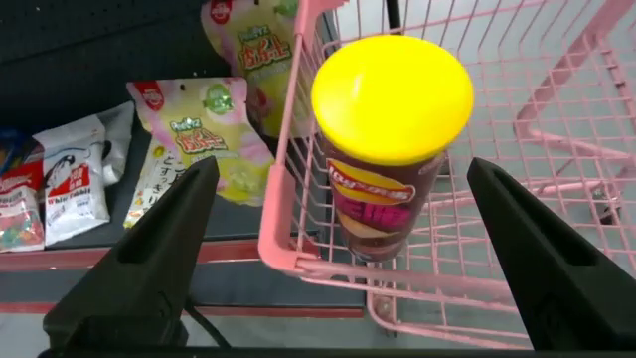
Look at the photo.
How far does the camera sit from the surface at x=397, y=214?
[a] 110 millimetres
[b] 193 millimetres
[c] 62 millimetres
[d] 35 millimetres
Answer:
[b] 193 millimetres
How far does the camera sit from the surface at x=137, y=71?
[a] 576 millimetres
[b] 1540 millimetres
[c] 942 millimetres
Answer:
[a] 576 millimetres
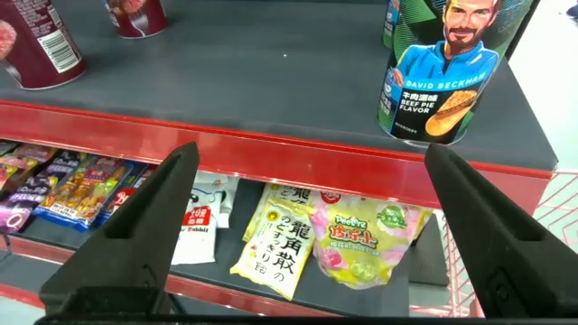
How far does the camera sit from the surface at x=485, y=205?
[a] 42 millimetres
[b] 28 millimetres
[c] 89 millimetres
[d] 61 millimetres
Answer:
[c] 89 millimetres
How far does the camera sit from the surface at x=40, y=89?
[a] 285 millimetres
[b] 1353 millimetres
[c] 621 millimetres
Answer:
[a] 285 millimetres
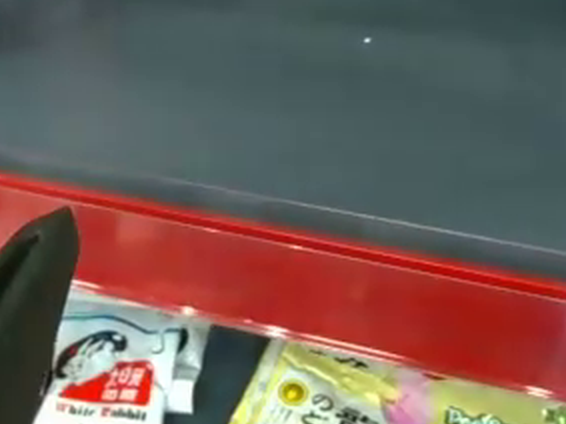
How far does the camera sit from the surface at x=413, y=353?
[a] 49 millimetres
[b] 101 millimetres
[c] 211 millimetres
Answer:
[c] 211 millimetres
How far does the camera sit from the surface at x=31, y=7?
[a] 349 millimetres
[b] 211 millimetres
Answer:
[a] 349 millimetres
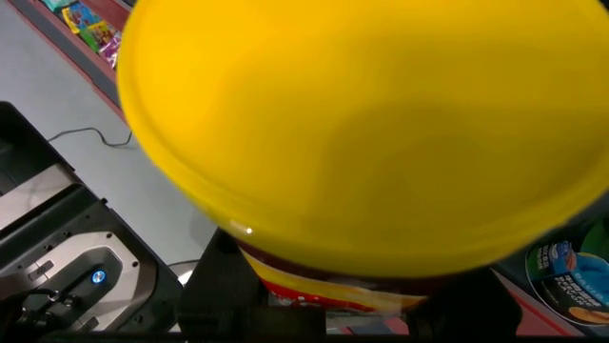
How far does the camera sit from the surface at x=68, y=297?
[a] 237 millimetres
[b] 143 millimetres
[c] 390 millimetres
Answer:
[c] 390 millimetres
How far does the camera sit from the surface at x=116, y=194?
[a] 715 millimetres
[b] 1301 millimetres
[c] 2370 millimetres
[d] 392 millimetres
Answer:
[b] 1301 millimetres
